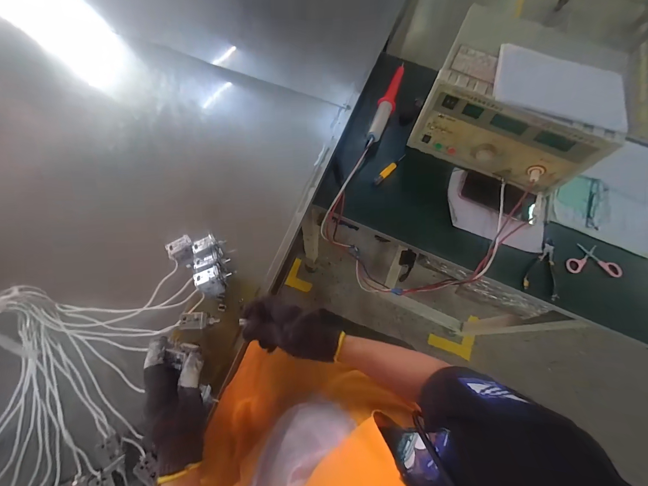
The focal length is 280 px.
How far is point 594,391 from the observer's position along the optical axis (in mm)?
1087

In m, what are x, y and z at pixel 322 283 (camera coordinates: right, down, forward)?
(-0.007, 0.189, 1.289)

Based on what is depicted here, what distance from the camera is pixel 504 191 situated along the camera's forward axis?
58.5 centimetres

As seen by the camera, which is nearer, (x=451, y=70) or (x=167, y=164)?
(x=451, y=70)

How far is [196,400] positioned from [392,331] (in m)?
1.059

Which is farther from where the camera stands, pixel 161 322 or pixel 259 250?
pixel 259 250

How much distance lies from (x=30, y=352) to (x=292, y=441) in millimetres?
403

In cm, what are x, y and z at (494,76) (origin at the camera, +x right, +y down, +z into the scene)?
(30.1, -29.2, 49.3)

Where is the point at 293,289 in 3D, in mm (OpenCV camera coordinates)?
(-143, 219, 1304)

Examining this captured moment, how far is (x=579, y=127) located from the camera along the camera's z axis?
0.464m

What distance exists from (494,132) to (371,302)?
35.08 inches

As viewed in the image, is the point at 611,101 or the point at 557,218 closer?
the point at 611,101

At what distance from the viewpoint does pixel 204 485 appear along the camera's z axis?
0.455 meters

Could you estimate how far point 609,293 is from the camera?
23.46 inches

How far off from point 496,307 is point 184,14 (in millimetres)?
1151

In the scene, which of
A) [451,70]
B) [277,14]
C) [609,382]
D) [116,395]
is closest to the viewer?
[116,395]

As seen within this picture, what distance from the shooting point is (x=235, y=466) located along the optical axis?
19.15 inches

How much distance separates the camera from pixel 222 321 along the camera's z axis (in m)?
0.456

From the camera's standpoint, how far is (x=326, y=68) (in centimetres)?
70.8

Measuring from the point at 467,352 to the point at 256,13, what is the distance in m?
1.488

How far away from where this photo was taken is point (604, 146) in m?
0.469

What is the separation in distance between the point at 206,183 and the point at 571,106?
2.516ft

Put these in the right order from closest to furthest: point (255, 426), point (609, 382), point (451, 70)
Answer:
point (451, 70)
point (255, 426)
point (609, 382)
